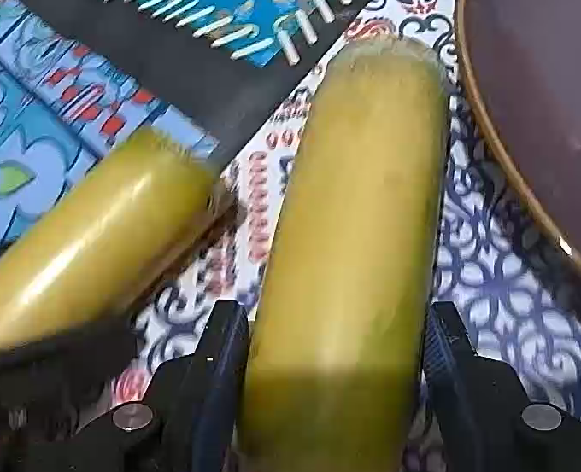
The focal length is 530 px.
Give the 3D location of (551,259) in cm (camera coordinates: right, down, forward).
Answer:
(6.5, 0.7, 12.1)

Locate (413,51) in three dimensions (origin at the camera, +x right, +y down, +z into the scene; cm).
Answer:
(3.3, -4.9, 13.1)

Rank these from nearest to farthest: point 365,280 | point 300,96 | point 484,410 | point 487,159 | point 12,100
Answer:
point 484,410 < point 365,280 < point 487,159 < point 300,96 < point 12,100

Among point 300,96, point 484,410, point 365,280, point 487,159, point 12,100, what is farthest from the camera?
point 12,100

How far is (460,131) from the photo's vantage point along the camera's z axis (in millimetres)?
146

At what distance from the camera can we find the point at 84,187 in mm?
135

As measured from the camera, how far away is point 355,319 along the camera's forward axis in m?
0.10

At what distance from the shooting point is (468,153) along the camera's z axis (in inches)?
5.61

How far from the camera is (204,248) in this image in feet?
0.49

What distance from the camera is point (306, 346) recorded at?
101 millimetres

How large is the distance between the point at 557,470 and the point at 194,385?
0.06 meters

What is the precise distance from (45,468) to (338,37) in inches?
6.18

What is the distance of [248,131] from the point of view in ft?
0.55

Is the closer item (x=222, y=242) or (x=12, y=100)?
(x=222, y=242)

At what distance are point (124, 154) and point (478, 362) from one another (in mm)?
101

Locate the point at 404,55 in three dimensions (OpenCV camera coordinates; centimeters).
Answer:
(2.9, -4.6, 12.9)

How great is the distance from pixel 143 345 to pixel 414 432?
0.07 meters

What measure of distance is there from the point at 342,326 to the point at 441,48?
4.38 inches

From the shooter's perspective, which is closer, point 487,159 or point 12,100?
point 487,159

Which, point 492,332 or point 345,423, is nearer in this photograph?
point 345,423

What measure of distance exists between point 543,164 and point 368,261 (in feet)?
0.17

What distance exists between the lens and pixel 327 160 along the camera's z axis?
0.12m

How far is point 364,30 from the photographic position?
172 mm
